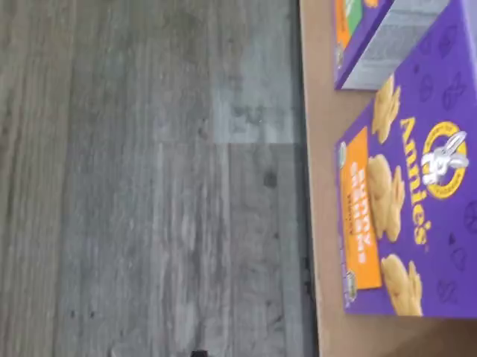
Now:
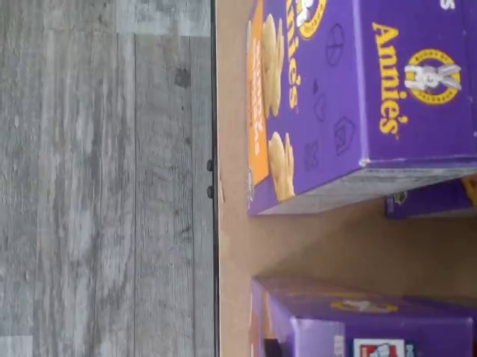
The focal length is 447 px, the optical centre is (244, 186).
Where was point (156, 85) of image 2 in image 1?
[247, 187]
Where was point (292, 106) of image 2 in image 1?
[419, 243]
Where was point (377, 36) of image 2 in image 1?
out of view
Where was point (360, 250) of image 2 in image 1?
[451, 345]
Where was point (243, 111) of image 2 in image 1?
[335, 216]
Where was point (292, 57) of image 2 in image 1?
[417, 204]
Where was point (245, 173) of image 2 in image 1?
[341, 273]
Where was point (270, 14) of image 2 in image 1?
[381, 154]
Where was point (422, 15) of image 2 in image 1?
out of view
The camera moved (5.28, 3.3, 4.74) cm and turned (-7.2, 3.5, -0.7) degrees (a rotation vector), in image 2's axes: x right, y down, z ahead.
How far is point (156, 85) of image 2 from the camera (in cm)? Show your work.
Match in image 1: (247, 187)
Lens distortion: small
Without the rotation = (247, 187) rotated by (7.2, -3.5, 0.7) degrees = (220, 130)
Parallax in x = 220 - 156 = 64 px
Pixels from centre = 220 - 244 = -24 px
Depth = (focal length · move right - pixels from centre · move ahead) / parallax = (447 · 5.28 - (-24) · 4.74) / 64 = (2360.16 - (-113.76)) / 64 = 2473.92 / 64 = 38.7 cm
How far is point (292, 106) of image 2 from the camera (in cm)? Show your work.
Match in image 1: (419, 243)
Lens distortion: small
Without the rotation = (419, 243) rotated by (7.2, -3.5, 0.7) degrees = (387, 188)
Parallax in x = 387 - 292 = 95 px
Pixels from centre = 387 - 244 = 143 px
Depth = (focal length · move right - pixels from centre · move ahead) / parallax = (447 · 5.28 - 143 · 4.74) / 95 = (2360.16 - 677.82) / 95 = 1682.34 / 95 = 17.7 cm
